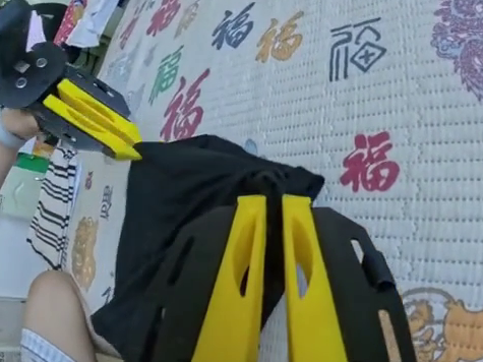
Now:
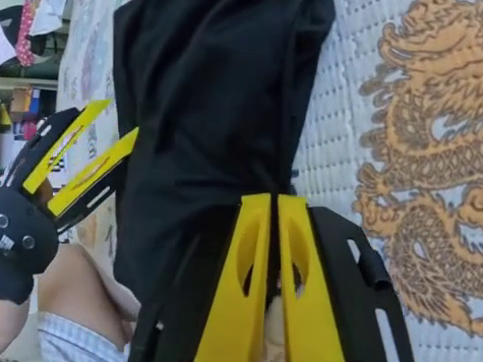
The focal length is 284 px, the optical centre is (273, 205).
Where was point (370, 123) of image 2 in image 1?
hidden
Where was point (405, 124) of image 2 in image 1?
hidden
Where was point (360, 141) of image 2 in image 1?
hidden
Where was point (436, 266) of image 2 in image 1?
out of view
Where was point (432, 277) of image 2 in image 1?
out of view
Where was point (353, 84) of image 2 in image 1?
hidden
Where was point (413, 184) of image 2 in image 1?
out of view
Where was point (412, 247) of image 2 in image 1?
out of view
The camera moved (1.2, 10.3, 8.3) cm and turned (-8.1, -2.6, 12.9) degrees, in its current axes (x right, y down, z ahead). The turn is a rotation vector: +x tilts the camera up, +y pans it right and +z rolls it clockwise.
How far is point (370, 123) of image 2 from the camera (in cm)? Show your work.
Match in image 1: hidden, so can't triangulate
Estimated depth ≈ 12.2 cm
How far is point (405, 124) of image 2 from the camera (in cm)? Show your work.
Match in image 1: hidden, so can't triangulate
Estimated depth ≈ 11.1 cm
